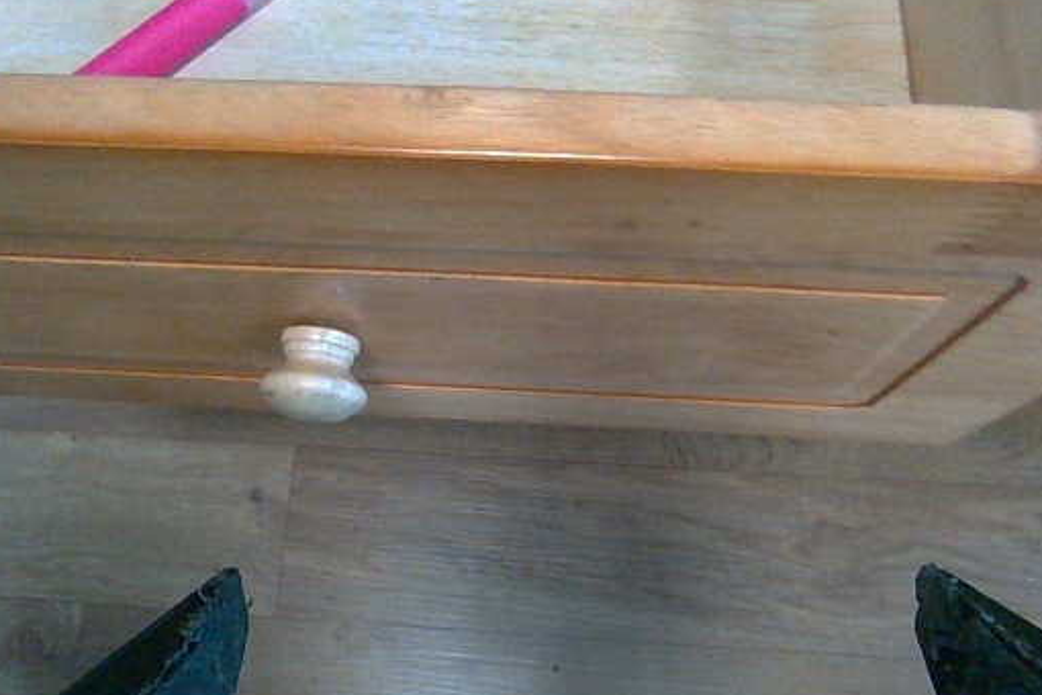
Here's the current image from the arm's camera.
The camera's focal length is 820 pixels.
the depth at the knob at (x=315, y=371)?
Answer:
Roughly 0.188m.
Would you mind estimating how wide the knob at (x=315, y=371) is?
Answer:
Roughly 0.020m.
